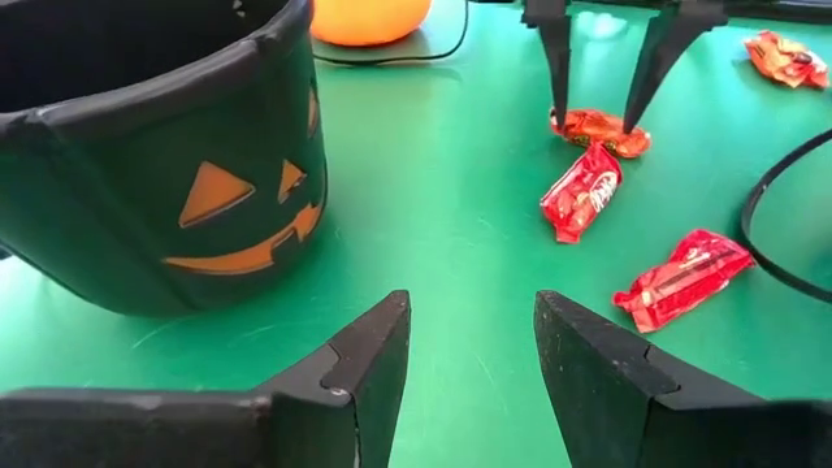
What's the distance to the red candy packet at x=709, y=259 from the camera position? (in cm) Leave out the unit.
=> 22.5
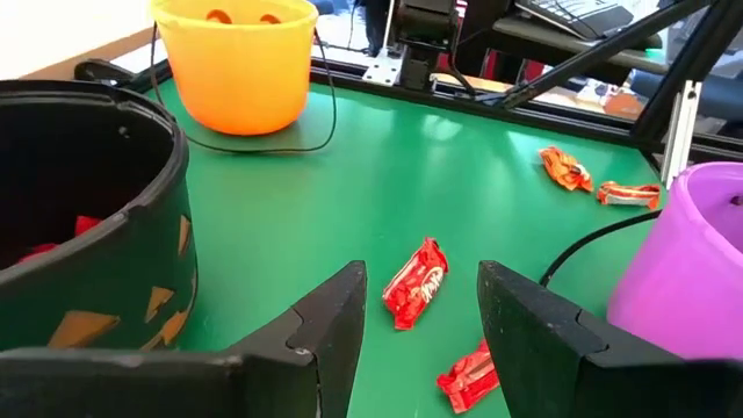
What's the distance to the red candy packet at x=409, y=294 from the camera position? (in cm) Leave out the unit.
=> 28.8
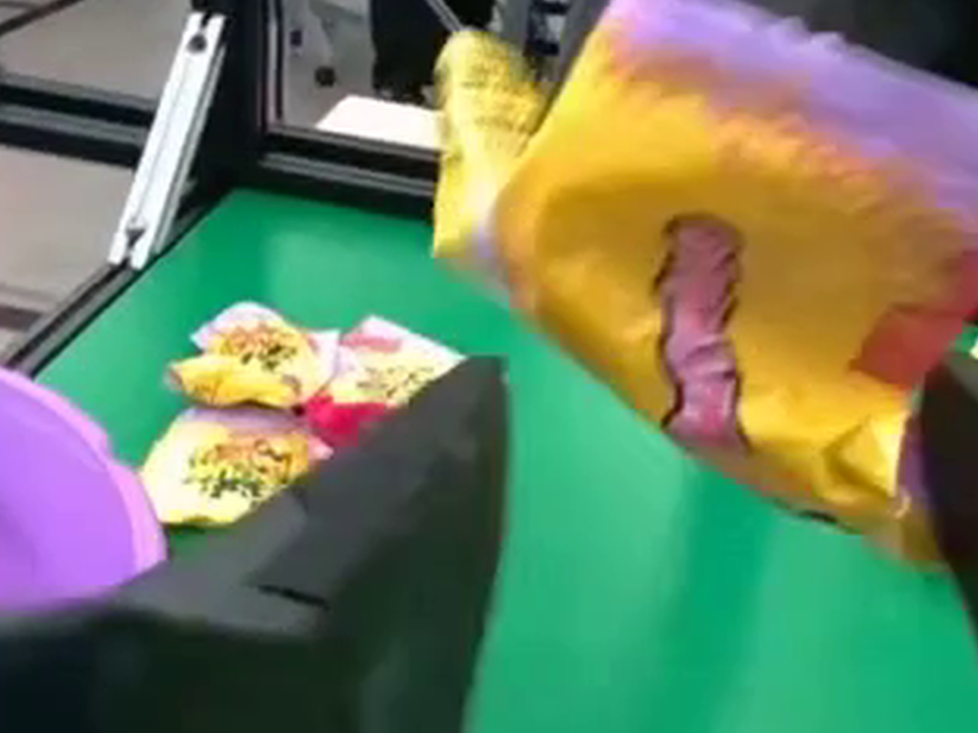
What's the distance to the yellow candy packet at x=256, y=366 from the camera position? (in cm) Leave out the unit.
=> 43.8
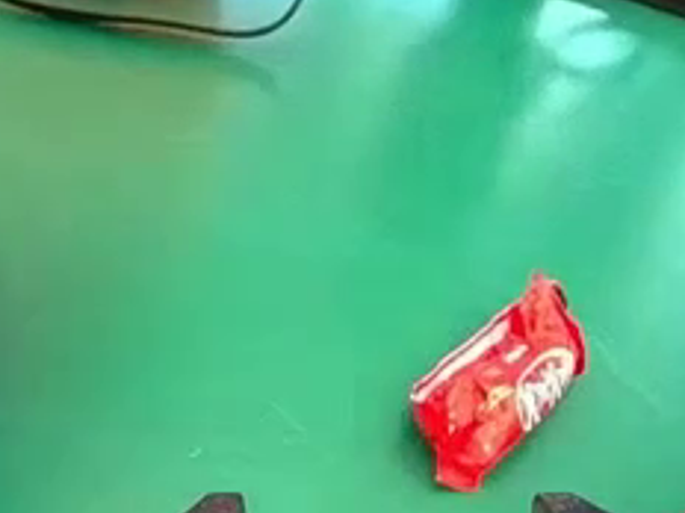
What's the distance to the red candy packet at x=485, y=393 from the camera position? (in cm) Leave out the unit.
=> 27.6
